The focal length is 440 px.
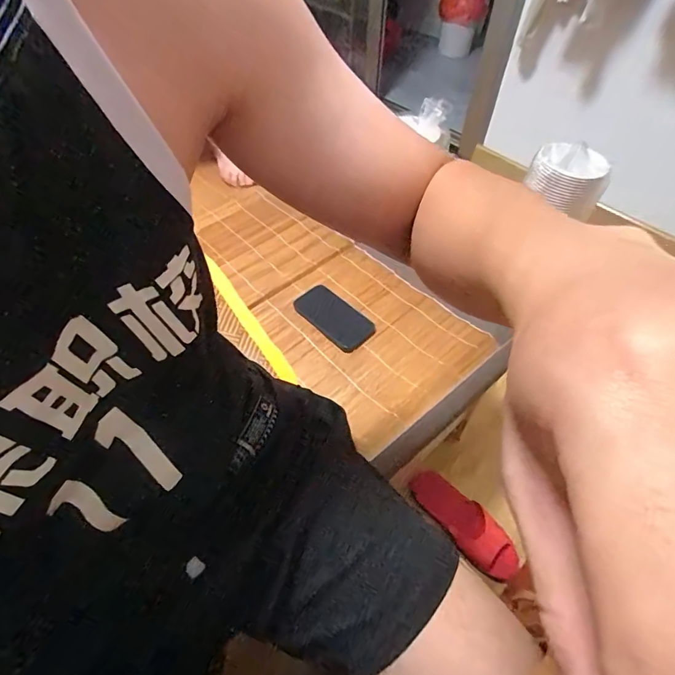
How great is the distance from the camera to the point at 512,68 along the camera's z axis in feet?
4.885

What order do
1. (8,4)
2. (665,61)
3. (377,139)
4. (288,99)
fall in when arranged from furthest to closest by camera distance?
(665,61), (377,139), (288,99), (8,4)

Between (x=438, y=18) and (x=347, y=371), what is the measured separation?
228.6 cm

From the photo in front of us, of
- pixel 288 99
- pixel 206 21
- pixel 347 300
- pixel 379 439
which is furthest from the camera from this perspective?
pixel 347 300

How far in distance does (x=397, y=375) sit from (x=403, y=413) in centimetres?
7.1

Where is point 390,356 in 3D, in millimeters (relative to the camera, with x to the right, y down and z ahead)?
(86, 31, 719)

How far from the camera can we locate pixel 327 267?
845mm

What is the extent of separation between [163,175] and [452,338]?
1.881 feet

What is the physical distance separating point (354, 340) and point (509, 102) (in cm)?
135.7

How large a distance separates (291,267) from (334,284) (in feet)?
0.312

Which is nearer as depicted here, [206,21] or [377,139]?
[206,21]

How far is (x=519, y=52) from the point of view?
142.0cm

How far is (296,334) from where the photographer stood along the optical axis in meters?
0.764

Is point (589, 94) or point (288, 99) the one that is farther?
point (589, 94)

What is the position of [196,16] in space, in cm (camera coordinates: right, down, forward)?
(-7.0, -16.0, 21.9)

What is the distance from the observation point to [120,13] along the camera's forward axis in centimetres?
21.0

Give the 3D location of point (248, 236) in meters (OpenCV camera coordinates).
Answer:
(-0.187, -0.211, 0.918)

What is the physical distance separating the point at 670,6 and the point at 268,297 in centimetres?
126.0

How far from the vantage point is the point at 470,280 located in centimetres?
23.5

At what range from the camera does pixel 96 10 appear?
8.17 inches

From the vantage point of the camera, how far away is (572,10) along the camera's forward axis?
1.184m

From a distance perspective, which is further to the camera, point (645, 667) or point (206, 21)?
point (206, 21)

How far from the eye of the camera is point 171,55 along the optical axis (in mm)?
227
